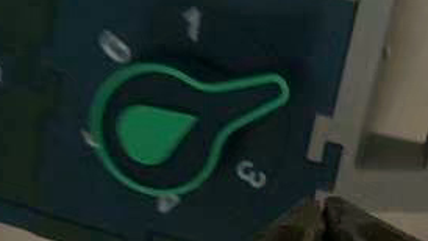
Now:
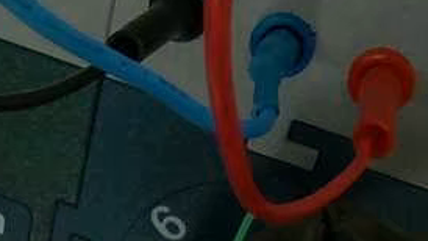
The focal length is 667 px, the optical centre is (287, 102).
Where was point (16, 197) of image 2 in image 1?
[4, 45]
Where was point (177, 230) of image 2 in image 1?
[124, 54]
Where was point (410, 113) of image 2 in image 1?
out of view
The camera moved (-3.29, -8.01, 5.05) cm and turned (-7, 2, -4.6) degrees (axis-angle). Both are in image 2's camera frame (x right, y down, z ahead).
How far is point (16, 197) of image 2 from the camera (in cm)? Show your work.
Match in image 1: (4, 45)
Lens distortion: small
Corrected for the turn = (4, 45) rotated by (7, -2, 4.6) degrees = (-21, -64)
Disparity in y = -64 - 197 = -261 px
Pixels from centre = -64 - 102 = -166 px
Depth = (focal length × move down - pixels from centre × move ahead) / disparity = (667 × (-8.01) - (-166) × 5.05) / (-261) = (-5342.67 - (-838.3)) / (-261) = -4504.37 / (-261) = 17.3 cm
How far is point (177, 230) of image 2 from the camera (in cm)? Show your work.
Match in image 1: (124, 54)
Lens distortion: small
Corrected for the turn = (124, 54) rotated by (7, -2, 4.6) degrees = (104, -44)
Disparity in y = -44 - 230 = -274 px
Pixels from centre = -44 - 102 = -146 px
Depth = (focal length × move down - pixels from centre × move ahead) / disparity = (667 × (-8.01) - (-146) × 5.05) / (-274) = (-5342.67 - (-737.3)) / (-274) = -4605.37 / (-274) = 16.8 cm
